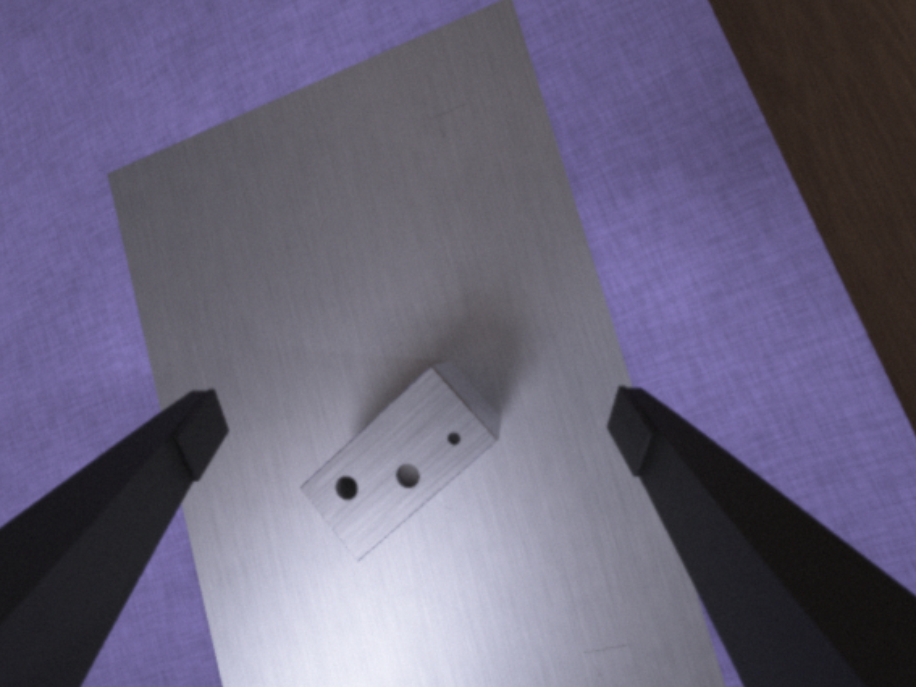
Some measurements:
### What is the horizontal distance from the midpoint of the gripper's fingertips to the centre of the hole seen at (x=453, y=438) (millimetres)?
15 mm.

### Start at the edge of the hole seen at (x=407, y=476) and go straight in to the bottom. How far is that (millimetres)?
5 mm.

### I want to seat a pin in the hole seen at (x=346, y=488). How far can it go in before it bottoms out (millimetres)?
13 mm.

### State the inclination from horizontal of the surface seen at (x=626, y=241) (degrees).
0°.

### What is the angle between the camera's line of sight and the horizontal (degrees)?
82°.

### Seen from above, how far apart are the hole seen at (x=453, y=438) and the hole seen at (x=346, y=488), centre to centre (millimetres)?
41 mm.

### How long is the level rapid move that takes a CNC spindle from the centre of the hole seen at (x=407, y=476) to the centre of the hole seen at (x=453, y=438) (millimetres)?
20 mm.

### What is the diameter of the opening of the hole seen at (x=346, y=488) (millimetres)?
8 mm.

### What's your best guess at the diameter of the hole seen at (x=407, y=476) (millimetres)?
8 mm.

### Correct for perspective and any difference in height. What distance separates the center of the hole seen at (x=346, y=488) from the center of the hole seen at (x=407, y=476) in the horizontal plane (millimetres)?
22 mm.

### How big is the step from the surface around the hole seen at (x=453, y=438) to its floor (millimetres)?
6 mm.

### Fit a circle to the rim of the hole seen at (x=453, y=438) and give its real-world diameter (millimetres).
4 mm.

